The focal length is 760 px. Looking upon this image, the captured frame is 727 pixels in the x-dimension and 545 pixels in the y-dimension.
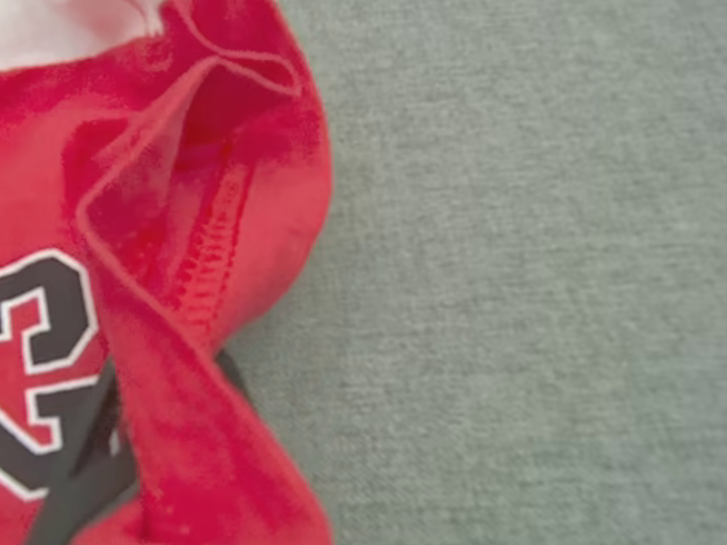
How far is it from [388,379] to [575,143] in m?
0.066

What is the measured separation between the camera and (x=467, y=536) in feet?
0.392

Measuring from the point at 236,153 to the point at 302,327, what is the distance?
0.110 feet

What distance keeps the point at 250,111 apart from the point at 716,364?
0.281 feet

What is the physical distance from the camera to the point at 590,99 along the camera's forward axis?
174mm

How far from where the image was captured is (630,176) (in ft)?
0.534

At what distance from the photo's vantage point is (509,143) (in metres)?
0.164

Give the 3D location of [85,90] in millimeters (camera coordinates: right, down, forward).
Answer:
(-47, -32, 125)

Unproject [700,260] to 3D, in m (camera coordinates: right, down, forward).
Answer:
(0.056, -0.002, 0.153)

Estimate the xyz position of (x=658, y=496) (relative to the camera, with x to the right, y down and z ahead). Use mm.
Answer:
(42, 34, 127)

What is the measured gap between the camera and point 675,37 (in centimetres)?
18.8

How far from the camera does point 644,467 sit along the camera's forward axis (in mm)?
130

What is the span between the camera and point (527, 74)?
0.580 feet

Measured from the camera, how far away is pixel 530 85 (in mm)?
175

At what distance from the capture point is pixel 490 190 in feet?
0.516
